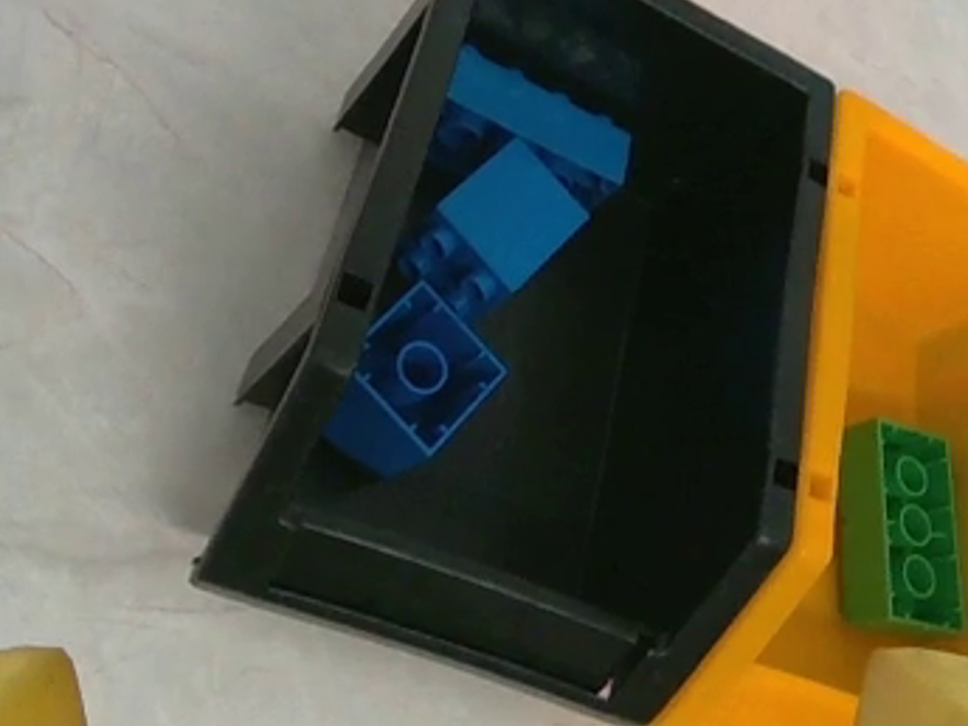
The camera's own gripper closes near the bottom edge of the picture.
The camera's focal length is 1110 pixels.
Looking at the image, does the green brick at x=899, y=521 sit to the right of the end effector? Yes.
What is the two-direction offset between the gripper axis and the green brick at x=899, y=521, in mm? 136 millimeters right / 142 millimeters down.
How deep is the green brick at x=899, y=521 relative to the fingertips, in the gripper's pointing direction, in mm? Approximately 209 millimeters.
